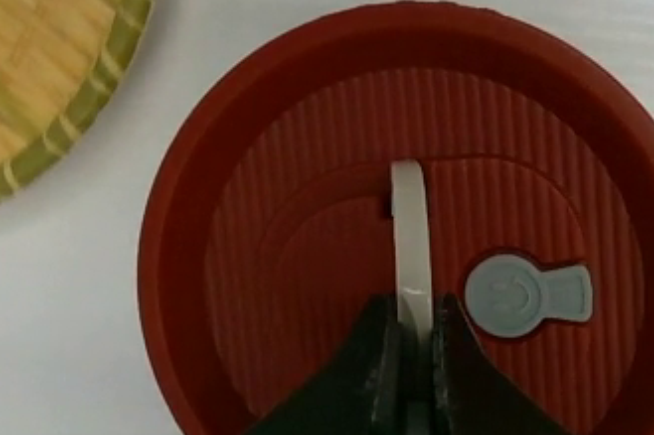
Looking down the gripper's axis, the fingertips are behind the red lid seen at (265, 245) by 1.6 centimeters.
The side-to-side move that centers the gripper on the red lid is 3.0 centimeters to the left.
